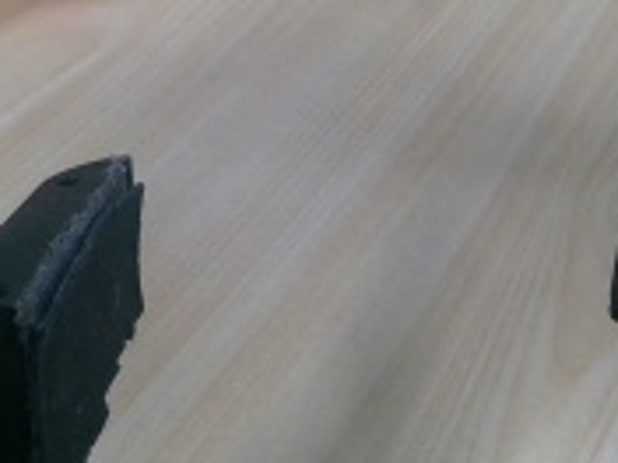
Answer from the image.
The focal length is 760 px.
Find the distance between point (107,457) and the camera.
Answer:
16 cm from the camera.
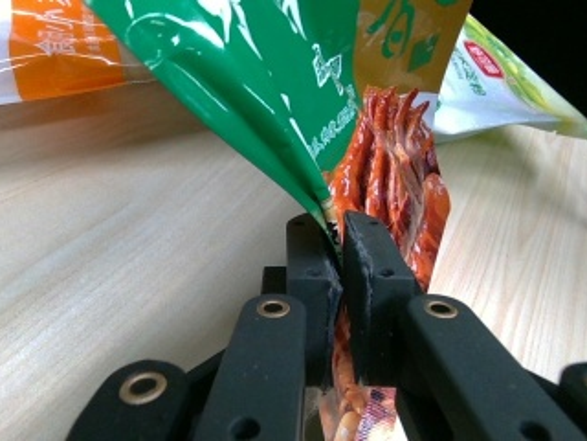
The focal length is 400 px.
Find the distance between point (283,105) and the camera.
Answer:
9 cm from the camera.
